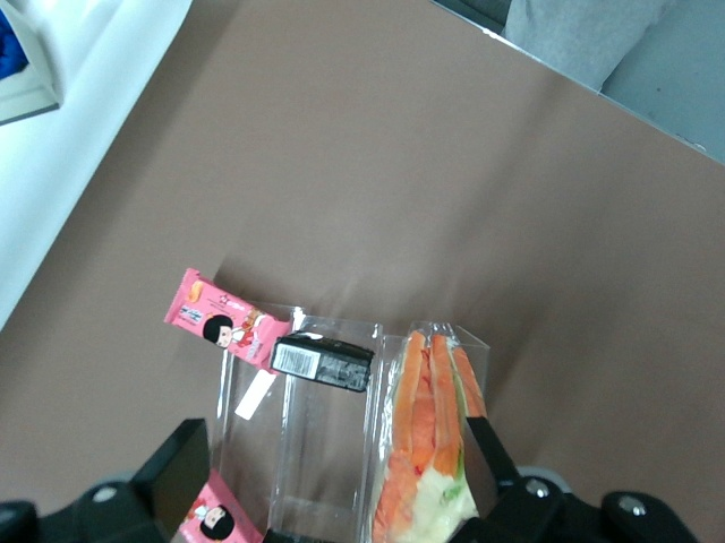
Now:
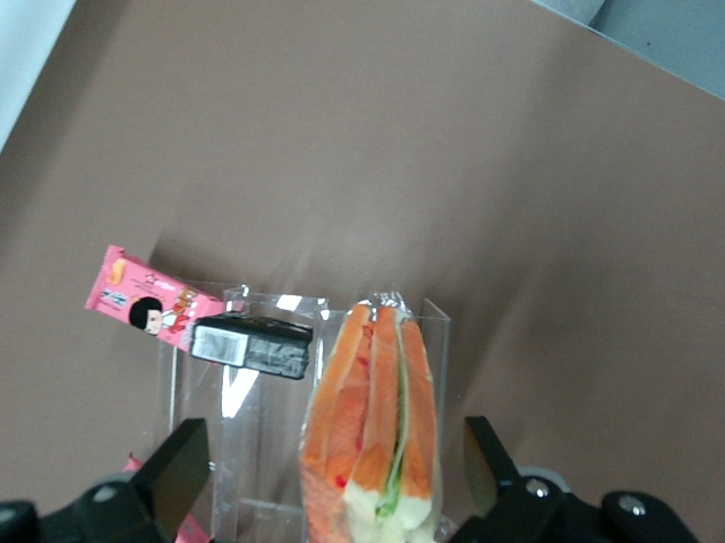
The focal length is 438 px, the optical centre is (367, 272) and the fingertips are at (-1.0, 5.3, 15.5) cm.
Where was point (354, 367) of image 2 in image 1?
[420, 383]
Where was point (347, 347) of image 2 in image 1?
[412, 367]
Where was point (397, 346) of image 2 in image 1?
[451, 368]
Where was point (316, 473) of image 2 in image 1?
[403, 462]
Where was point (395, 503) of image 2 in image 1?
[460, 489]
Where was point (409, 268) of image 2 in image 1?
[444, 297]
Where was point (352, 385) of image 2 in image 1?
[420, 397]
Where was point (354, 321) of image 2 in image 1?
[414, 346]
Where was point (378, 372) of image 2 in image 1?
[440, 388]
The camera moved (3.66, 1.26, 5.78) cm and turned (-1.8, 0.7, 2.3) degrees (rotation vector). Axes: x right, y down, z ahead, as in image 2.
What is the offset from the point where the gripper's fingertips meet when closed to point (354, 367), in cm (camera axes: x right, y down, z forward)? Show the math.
In image 1: (420, 383)
Lens distortion: small
With the camera's turn undone = (420, 383) rotated by (1.8, -0.7, -2.3) degrees = (418, 366)
Disparity in x = 418 - 354 = 64 px
Pixels from centre = 418 - 367 = 51 px
Depth = (focal length * move right - pixels from centre * move ahead) / disparity = (438 * 3.66 - 51 * 5.78) / 64 = (1603.08 - 294.78) / 64 = 1308.3 / 64 = 20.4 cm
Right of the camera = (x - centre x) * depth / focal length = (354 - 367) * 20.4 / 438 = -0.6 cm
Down from the camera = (y - centre y) * depth / focal length = (367 - 272) * 20.4 / 438 = 4.4 cm
Offset = (right, down, depth) - fingertips = (-0.6, 4.4, 20.4) - (-1.0, 5.3, 15.5) = (0.4, -0.9, 4.9) cm
Between the fingers? no
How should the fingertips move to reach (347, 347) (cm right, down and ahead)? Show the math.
In image 1: (412, 367)
Lens distortion: small
With the camera's turn undone = (412, 367) rotated by (1.8, -0.7, -2.3) degrees = (410, 351)
Disparity in x = 410 - 347 = 63 px
Pixels from centre = 410 - 367 = 43 px
Depth = (focal length * move right - pixels from centre * move ahead) / disparity = (438 * 3.66 - 43 * 5.78) / 63 = (1603.08 - 248.54) / 63 = 1354.54 / 63 = 21.5 cm
Right of the camera = (x - centre x) * depth / focal length = (347 - 367) * 21.5 / 438 = -1.0 cm
Down from the camera = (y - centre y) * depth / focal length = (347 - 272) * 21.5 / 438 = 3.7 cm
Offset = (right, down, depth) - fingertips = (-1.0, 3.7, 21.5) - (-1.0, 5.3, 15.5) = (0.0, -1.6, 6.0) cm
Between the fingers? no
